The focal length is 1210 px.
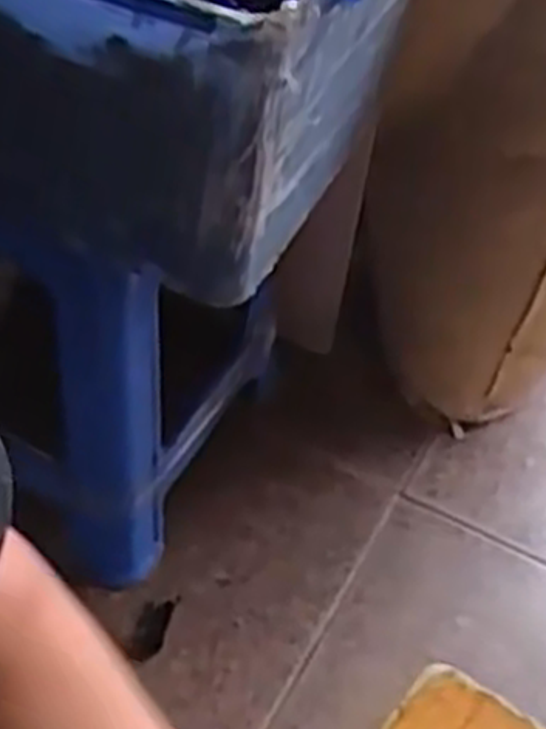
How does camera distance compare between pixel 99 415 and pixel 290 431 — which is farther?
pixel 290 431

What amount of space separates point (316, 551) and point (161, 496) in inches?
7.39

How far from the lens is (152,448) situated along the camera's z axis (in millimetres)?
1138

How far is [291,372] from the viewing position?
137.8cm

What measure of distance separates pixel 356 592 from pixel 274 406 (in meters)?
0.225

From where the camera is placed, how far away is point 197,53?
27.98 inches

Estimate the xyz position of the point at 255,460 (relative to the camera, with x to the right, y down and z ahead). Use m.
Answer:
(-0.019, 0.103, 1.312)

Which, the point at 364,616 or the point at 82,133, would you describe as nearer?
the point at 82,133

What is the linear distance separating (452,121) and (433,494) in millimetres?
409

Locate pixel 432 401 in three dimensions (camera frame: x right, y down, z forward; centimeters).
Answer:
(18.2, 4.3, 141.9)

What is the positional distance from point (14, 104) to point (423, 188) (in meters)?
0.703

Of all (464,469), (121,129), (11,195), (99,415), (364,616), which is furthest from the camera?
(464,469)

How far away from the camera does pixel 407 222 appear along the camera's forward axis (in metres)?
1.462

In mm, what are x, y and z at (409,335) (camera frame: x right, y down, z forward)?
(163, -35, 1486)

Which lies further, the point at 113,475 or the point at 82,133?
the point at 113,475

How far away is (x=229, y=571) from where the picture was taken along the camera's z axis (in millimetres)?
1250

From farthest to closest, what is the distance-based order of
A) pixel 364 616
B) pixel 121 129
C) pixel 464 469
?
pixel 464 469
pixel 364 616
pixel 121 129

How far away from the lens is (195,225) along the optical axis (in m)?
0.835

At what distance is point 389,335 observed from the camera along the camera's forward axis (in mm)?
1510

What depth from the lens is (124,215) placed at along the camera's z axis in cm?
86.0

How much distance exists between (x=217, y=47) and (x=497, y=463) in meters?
0.809

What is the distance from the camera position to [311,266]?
129.2 cm

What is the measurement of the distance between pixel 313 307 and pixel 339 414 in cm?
12.8
